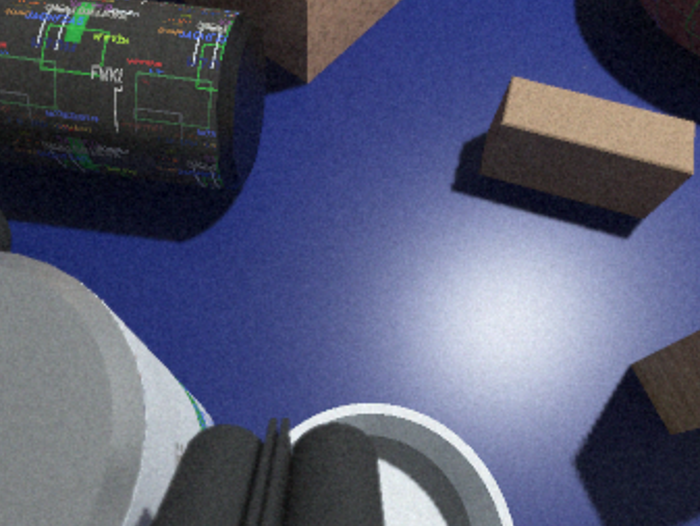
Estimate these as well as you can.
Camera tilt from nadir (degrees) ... 25°
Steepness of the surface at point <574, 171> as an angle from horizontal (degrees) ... 90°
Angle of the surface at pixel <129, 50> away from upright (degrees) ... 74°
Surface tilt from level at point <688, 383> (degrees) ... 90°
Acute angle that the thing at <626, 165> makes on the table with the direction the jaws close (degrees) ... 18°
